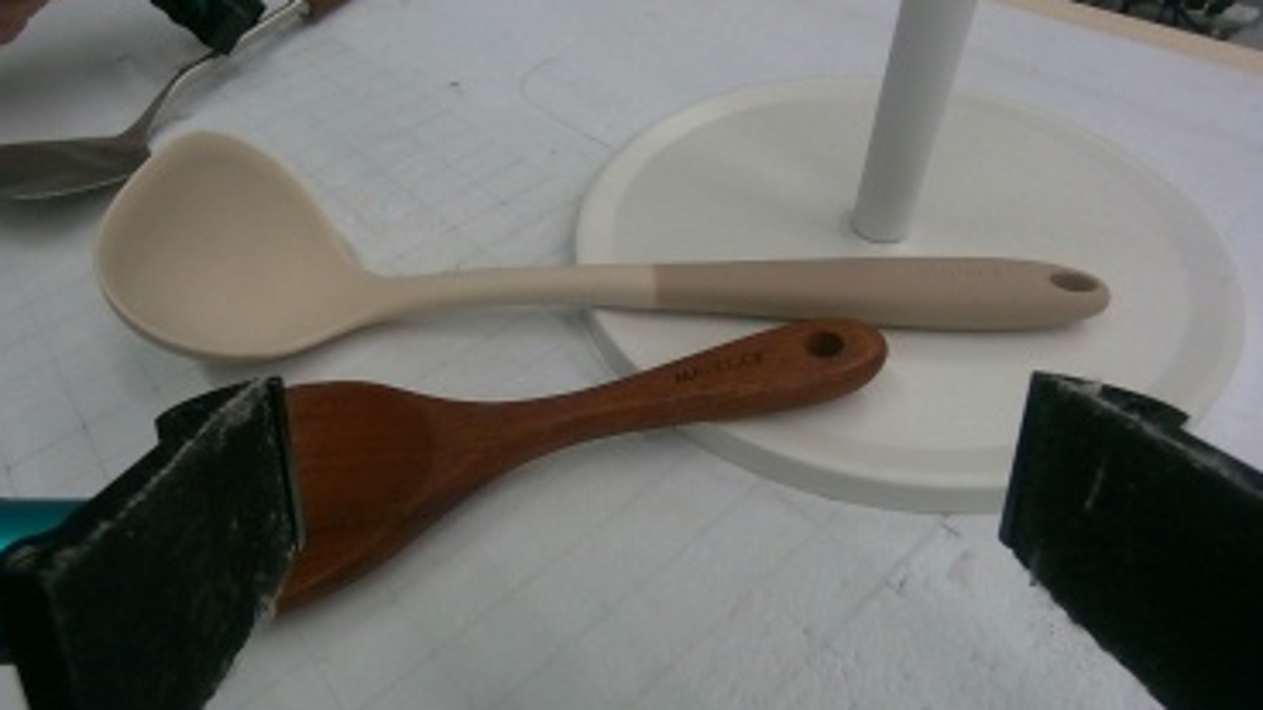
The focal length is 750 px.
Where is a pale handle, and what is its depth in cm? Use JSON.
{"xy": [900, 293], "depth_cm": 21.5}
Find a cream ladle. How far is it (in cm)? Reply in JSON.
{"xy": [235, 276], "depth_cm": 24.4}
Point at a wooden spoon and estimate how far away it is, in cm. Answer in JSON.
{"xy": [396, 451], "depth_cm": 19.8}
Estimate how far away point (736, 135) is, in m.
0.298
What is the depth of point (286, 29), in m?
0.430
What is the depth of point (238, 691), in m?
0.178
